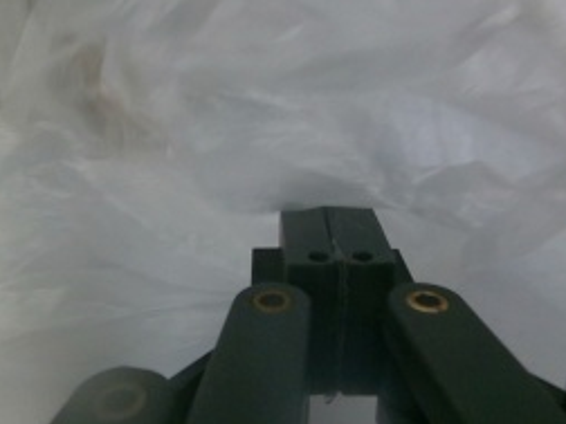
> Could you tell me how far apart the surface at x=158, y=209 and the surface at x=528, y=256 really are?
~9.9 centimetres.
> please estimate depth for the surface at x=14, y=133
~15.8 centimetres.
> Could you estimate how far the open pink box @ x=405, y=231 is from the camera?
I can't see the open pink box here.
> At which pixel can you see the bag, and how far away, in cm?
x=284, y=81, 16.0 centimetres
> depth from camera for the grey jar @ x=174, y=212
I can't answer that: there isn't a grey jar in the photo.
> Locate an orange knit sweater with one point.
I don't see any orange knit sweater in this image.
